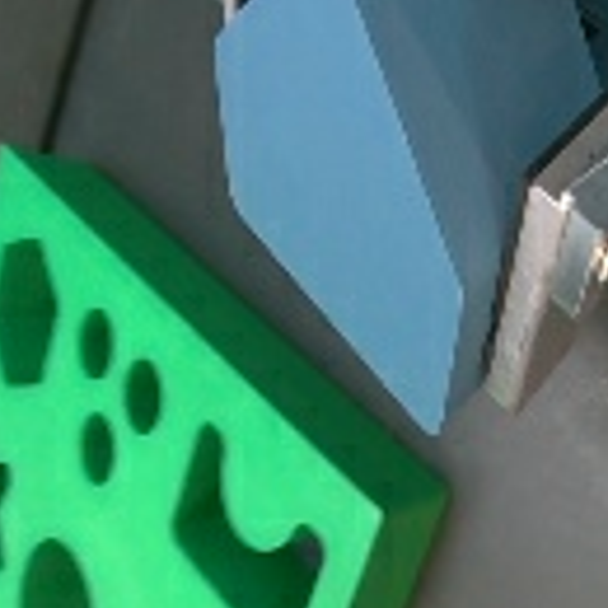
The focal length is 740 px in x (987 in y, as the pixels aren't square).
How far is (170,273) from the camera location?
0.304m

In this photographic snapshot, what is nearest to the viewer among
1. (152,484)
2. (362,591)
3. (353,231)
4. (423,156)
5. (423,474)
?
(423,156)

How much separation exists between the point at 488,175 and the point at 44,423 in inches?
9.75

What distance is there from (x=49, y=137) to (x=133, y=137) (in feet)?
0.216

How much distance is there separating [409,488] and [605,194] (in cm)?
14.9

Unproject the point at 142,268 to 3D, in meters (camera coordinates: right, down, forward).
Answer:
(-0.063, -0.010, 0.295)

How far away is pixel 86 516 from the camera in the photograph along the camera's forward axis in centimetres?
29.8

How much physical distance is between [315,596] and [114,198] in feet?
0.612

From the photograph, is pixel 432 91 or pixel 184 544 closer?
pixel 432 91

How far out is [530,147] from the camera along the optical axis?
0.412ft

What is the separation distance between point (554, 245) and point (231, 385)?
159 millimetres

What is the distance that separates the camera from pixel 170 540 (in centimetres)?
27.0

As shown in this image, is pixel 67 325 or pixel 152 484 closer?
pixel 152 484

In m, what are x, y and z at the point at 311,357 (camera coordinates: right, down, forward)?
(0.003, 0.017, 0.295)

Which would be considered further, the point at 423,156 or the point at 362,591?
the point at 362,591

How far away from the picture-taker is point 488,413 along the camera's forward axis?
0.819 ft

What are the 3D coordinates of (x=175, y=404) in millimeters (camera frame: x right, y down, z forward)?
(-47, 28, 270)

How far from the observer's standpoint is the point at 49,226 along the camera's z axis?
12.56 inches

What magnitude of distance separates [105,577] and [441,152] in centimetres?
22.4

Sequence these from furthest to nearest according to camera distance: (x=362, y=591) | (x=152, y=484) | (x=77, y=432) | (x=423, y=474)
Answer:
(x=77, y=432) → (x=152, y=484) → (x=423, y=474) → (x=362, y=591)

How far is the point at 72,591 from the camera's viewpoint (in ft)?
1.136

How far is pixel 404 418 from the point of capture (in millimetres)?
270

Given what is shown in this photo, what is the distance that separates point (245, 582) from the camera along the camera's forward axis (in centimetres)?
26.8
